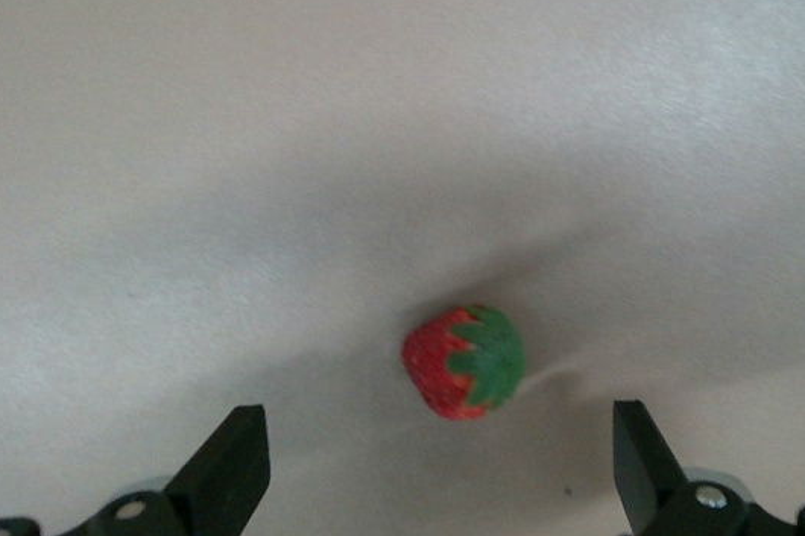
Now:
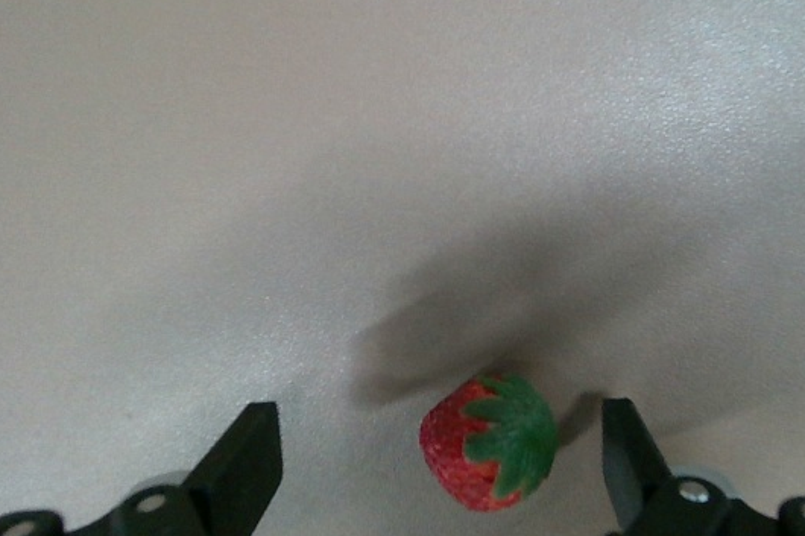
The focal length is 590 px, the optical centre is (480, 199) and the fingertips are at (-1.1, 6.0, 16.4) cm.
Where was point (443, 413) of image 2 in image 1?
[428, 331]
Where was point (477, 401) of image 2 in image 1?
[461, 325]
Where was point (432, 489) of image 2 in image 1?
[408, 395]
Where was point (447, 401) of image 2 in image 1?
[433, 322]
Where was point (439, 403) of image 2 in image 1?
[425, 322]
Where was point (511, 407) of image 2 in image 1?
[490, 334]
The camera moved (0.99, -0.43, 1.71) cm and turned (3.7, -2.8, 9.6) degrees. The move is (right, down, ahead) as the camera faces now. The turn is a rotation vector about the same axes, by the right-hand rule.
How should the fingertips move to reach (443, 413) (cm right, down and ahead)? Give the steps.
In image 1: (428, 331)
Lens distortion: small
With the camera's turn undone = (428, 331) rotated by (-3.7, 2.8, -9.6) degrees = (482, 376)
Parallax in x = 482 - 443 = 39 px
Pixels from centre = 482 - 480 = 2 px
Depth = (focal length · move right - pixels from centre · move ahead) / parallax = (590 · 0.99 - 2 · 1.71) / 39 = (584.1 - 3.42) / 39 = 580.68 / 39 = 14.9 cm
Right of the camera = (x - centre x) · depth / focal length = (443 - 480) · 14.9 / 590 = -0.9 cm
Down from the camera = (y - centre y) · depth / focal length = (413 - 199) · 14.9 / 590 = 5.4 cm
From the fingertips = (right, down, depth) - fingertips = (-0.9, 5.4, 14.9) - (-1.1, 6.0, 16.4) = (0.2, -0.6, -1.5) cm
Between the fingers? yes
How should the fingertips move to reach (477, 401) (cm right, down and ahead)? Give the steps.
In image 1: (461, 325)
Lens distortion: small
With the camera's turn undone = (461, 325) rotated by (-3.7, 2.8, -9.6) degrees = (514, 364)
Parallax in x = 514 - 477 = 37 px
Pixels from centre = 514 - 480 = 34 px
Depth = (focal length · move right - pixels from centre · move ahead) / parallax = (590 · 0.99 - 34 · 1.71) / 37 = (584.1 - 58.14) / 37 = 525.96 / 37 = 14.2 cm
Right of the camera = (x - centre x) · depth / focal length = (477 - 480) · 14.2 / 590 = -0.1 cm
Down from the camera = (y - centre y) · depth / focal length = (401 - 199) · 14.2 / 590 = 4.9 cm
From the fingertips = (right, down, depth) - fingertips = (-0.1, 4.9, 14.2) - (-1.1, 6.0, 16.4) = (1.0, -1.1, -2.2) cm
Between the fingers? maybe
